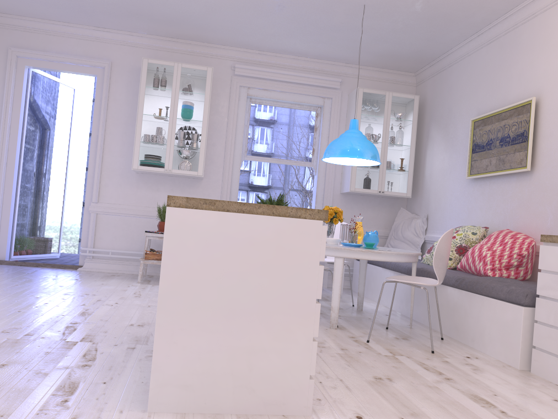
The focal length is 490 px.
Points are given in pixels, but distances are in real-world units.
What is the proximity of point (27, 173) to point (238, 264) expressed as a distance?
17.1ft

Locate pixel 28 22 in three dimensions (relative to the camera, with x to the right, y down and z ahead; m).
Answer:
(-2.97, -2.22, 5.81)

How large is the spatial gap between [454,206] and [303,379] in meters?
3.93

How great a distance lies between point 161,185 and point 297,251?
438 cm

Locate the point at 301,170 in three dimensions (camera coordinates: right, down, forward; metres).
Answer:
(0.45, -0.78, 9.79)

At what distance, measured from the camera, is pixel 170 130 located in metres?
5.71

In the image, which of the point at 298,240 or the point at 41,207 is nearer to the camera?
the point at 298,240

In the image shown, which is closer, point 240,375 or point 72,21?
point 240,375

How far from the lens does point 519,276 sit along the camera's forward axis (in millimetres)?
3847

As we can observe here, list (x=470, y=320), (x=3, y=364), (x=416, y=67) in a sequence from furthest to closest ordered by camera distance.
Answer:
(x=416, y=67) → (x=470, y=320) → (x=3, y=364)

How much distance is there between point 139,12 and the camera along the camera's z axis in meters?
5.35

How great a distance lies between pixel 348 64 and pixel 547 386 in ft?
15.5

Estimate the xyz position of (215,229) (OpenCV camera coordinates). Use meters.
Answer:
(-0.25, 0.08, 1.94)

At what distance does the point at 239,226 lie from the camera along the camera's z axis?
1.96 meters

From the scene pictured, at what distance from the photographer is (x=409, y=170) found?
6.20 m

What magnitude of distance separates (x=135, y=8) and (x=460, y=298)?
171 inches

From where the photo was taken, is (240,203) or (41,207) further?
(41,207)

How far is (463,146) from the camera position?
5317 mm

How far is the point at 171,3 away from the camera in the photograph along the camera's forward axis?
5042 mm

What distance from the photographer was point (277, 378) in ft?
6.48

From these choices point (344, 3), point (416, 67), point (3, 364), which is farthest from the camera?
point (416, 67)

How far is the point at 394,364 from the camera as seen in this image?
289 centimetres

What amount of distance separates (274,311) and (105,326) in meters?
1.69
